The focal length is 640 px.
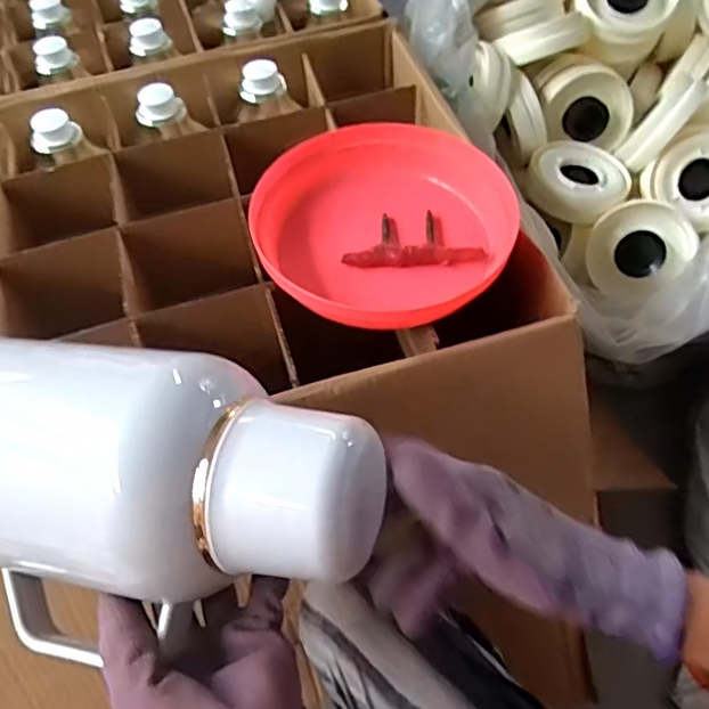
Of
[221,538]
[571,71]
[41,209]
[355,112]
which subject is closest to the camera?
[221,538]

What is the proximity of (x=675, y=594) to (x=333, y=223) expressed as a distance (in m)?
0.421

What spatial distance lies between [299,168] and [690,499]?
699 mm

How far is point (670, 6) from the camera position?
911 millimetres

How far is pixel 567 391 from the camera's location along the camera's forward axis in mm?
571

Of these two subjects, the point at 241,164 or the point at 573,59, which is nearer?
the point at 241,164

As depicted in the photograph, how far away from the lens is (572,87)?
0.920 meters

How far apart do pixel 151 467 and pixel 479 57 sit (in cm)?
75.8

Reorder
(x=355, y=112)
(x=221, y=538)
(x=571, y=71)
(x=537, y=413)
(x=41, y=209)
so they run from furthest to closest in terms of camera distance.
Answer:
(x=571, y=71) → (x=355, y=112) → (x=41, y=209) → (x=537, y=413) → (x=221, y=538)

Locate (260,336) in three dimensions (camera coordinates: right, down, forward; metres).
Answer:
(-0.088, -0.017, 0.603)

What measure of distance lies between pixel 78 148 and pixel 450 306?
481 mm

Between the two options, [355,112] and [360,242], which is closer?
[360,242]

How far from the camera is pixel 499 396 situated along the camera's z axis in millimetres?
574

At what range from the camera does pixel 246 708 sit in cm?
28.3

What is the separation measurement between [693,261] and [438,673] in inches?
23.57

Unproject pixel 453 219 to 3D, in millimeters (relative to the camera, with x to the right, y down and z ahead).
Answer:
(94, -129, 617)

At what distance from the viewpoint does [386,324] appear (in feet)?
1.768

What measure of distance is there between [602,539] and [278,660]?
0.553 ft

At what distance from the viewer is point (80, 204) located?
2.355 feet

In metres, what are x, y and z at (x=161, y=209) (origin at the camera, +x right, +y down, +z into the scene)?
(-0.221, -0.166, 0.737)

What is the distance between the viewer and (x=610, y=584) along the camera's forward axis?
0.981 feet

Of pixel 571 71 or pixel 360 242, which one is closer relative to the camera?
pixel 360 242

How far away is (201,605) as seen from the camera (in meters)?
0.368
